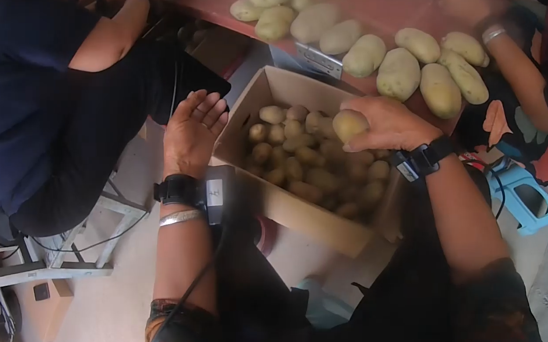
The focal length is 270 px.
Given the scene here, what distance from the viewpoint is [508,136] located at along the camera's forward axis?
1.266 feet

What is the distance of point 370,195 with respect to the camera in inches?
23.03

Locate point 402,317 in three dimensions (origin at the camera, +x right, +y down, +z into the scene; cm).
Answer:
(15.6, 17.8, 26.7)

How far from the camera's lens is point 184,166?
0.319 m

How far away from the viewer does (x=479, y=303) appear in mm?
181

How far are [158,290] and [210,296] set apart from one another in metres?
0.062

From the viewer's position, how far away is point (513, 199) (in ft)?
1.984

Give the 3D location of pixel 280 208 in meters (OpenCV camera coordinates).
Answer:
(0.014, 0.084, 0.604)

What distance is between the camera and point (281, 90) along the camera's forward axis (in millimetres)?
718

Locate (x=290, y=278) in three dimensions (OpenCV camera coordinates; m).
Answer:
(0.048, 0.321, 0.761)

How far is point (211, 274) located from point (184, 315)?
2.43 inches

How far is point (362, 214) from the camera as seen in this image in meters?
0.629

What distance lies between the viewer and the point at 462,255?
0.802 ft

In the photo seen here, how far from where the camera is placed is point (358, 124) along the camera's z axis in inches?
13.59

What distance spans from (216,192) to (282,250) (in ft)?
1.688

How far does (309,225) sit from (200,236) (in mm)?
381

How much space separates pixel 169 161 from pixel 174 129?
0.131 ft
